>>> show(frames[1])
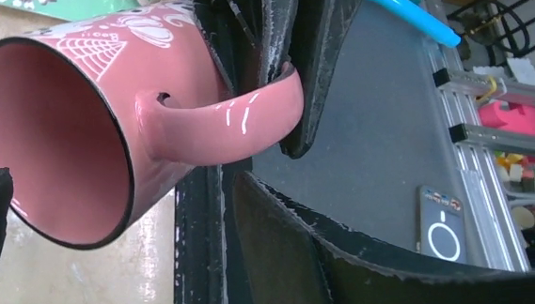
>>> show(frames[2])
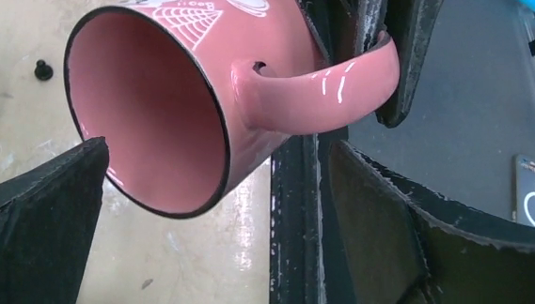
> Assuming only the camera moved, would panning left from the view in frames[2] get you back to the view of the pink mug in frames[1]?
no
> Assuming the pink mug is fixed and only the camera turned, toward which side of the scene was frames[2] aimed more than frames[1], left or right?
left
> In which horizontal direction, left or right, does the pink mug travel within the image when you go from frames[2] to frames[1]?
left
